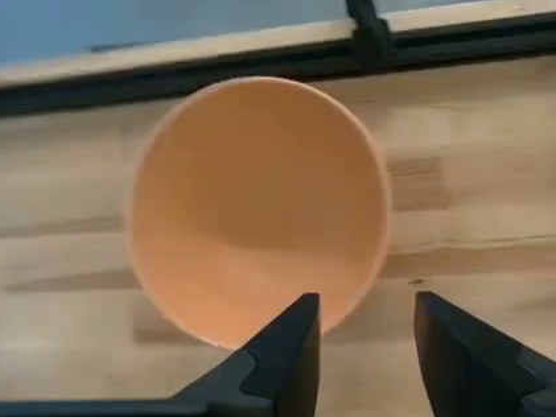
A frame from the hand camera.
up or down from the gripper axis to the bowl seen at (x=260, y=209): Down.
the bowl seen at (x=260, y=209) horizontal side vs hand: Left.
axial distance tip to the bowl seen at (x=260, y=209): 7.7 inches.
